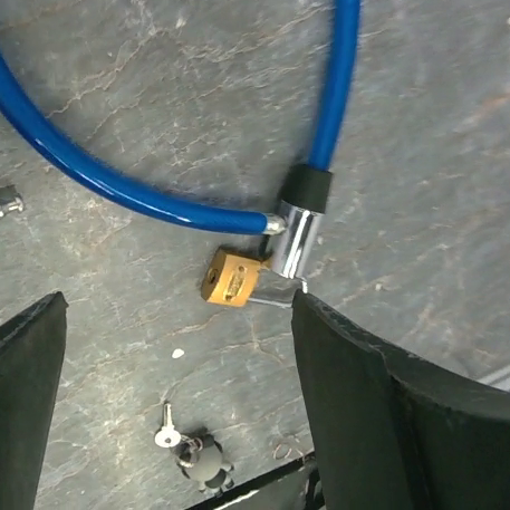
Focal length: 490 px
For someone behind the camera facing the same way, is the thin metal key located at x=166, y=436 on their left-hand side?
yes
If a hook dragged the thin metal key located at x=166, y=436 horizontally until it lined up with the picture's centre, would it move right or left?
right
Looking from the bottom of the picture upward, is the thin metal key located at x=166, y=436 seen earlier than the brass padlock?
yes
